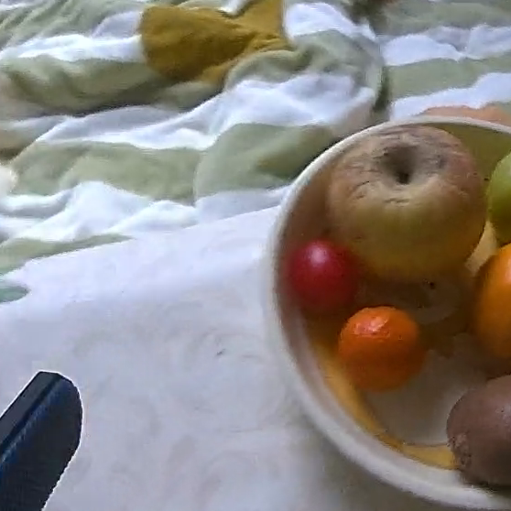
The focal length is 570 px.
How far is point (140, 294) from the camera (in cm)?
26.3
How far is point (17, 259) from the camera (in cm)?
45.3
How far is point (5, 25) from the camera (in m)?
0.622
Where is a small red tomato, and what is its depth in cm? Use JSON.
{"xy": [322, 271], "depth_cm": 24.0}
